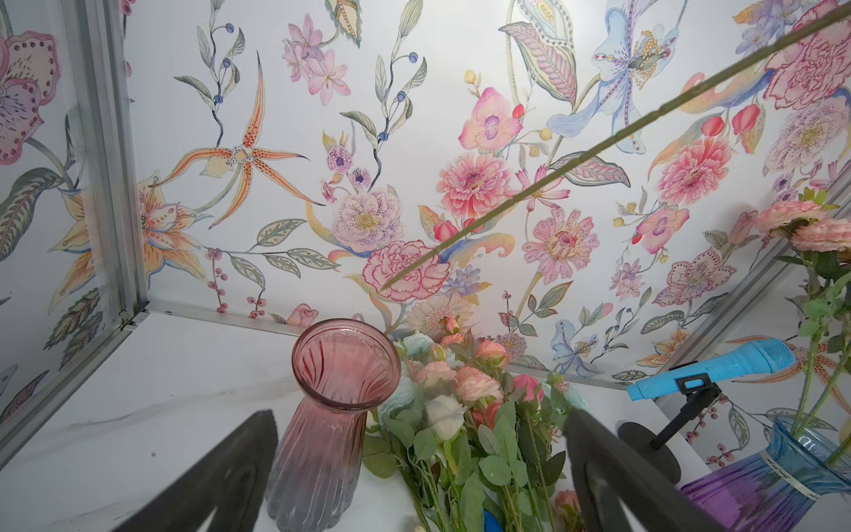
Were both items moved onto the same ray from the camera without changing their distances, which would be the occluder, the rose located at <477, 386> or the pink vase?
The pink vase.

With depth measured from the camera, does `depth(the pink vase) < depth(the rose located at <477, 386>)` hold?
Yes.

